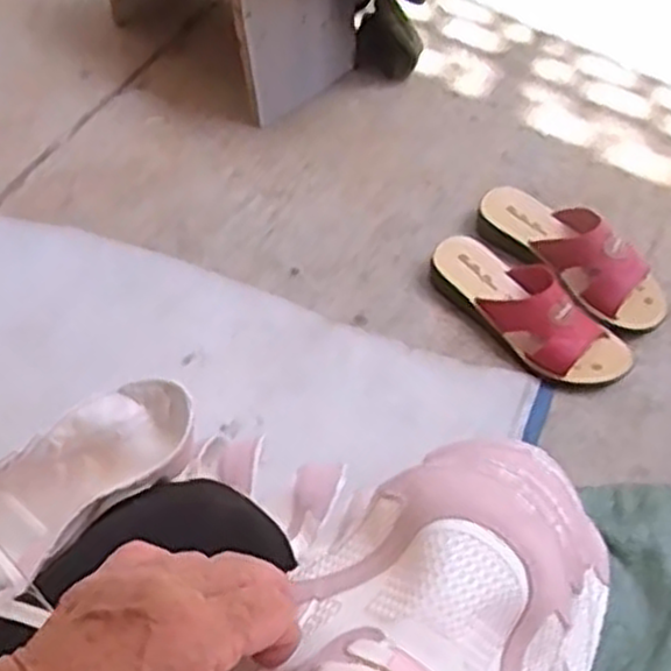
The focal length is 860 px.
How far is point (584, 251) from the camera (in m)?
0.905
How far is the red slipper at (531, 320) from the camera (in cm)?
90.5
